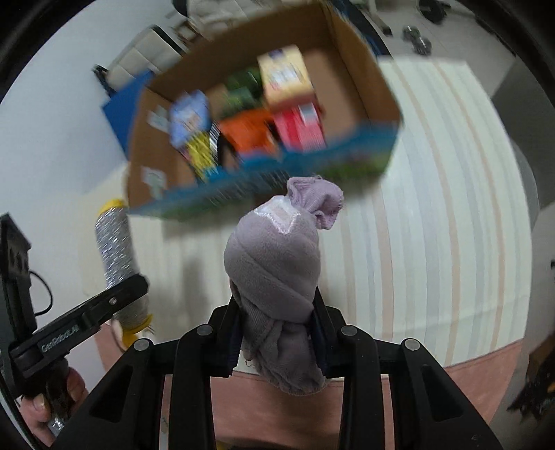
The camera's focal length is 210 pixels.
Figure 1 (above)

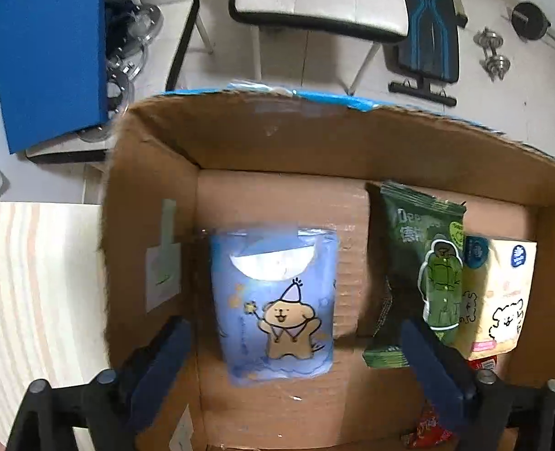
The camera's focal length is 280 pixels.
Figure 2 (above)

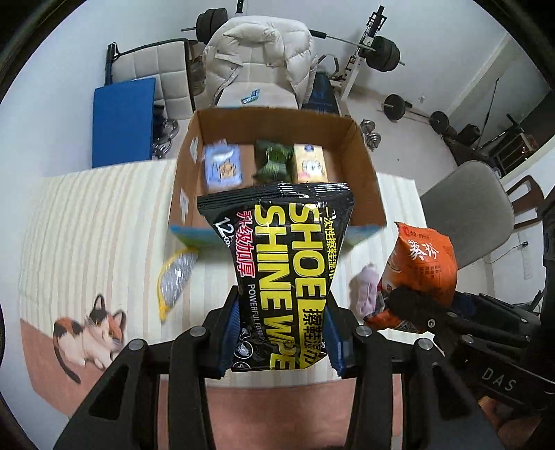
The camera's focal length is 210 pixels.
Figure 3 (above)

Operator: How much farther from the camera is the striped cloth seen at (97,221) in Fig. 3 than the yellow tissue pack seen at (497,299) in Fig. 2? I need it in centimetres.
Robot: 19.8 cm
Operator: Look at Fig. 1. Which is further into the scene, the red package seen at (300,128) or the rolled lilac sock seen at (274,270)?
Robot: the red package
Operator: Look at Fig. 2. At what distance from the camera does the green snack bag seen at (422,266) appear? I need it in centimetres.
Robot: approximately 14.8 cm
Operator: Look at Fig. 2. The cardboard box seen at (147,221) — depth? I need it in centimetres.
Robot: approximately 10.9 cm
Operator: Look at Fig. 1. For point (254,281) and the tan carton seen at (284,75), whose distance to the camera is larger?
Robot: the tan carton seen at (284,75)
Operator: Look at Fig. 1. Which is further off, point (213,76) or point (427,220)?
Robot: point (213,76)
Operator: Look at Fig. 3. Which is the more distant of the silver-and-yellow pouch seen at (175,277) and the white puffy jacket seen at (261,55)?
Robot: the white puffy jacket
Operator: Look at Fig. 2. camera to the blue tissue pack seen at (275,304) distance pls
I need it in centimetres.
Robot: approximately 15.2 cm
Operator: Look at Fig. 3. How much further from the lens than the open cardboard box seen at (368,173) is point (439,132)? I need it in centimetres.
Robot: approximately 141.3 cm
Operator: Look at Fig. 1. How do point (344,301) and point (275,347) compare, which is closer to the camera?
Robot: point (275,347)
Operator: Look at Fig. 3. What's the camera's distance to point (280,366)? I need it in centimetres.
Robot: approximately 10.2 cm
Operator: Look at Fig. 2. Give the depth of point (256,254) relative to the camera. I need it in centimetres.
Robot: approximately 14.8 cm
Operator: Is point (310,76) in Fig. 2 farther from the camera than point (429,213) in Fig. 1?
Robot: yes
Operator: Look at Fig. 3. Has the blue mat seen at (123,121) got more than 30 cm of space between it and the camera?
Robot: yes
